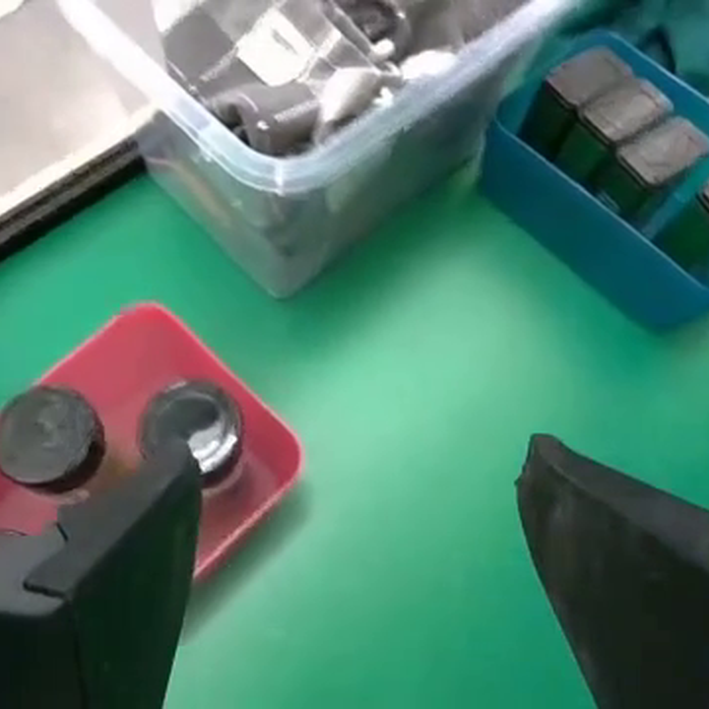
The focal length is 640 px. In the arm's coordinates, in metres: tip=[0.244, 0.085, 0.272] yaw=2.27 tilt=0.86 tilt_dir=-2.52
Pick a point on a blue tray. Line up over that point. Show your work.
Blue tray: pixel (601, 247)
Going straight down, the gripper lands at: (275, 637)
Gap right in the picture ≈ 0.197 m
Gap up in the picture ≈ 0.222 m
Picture right, in the arm's axes = (cos(yaw), sin(yaw)) = (cos(2.27), sin(2.27)) = (-0.644, 0.765)
Picture up, in the arm's axes = (-sin(yaw), cos(yaw)) = (-0.765, -0.644)
Move = gap right × picture right + gap up × picture up = 0.197 × (-0.644, 0.765) + 0.222 × (-0.765, -0.644) = (-0.297, 0.008) m
Target = tip + move = (0.244, 0.085) + (-0.297, 0.008) = (-0.053, 0.093) m
Distance to move = √((-0.297)² + 0.008²) = 0.297 m
Lined up to begin with (within 0.02 m)? 0.297 ≥ 0.02, so no
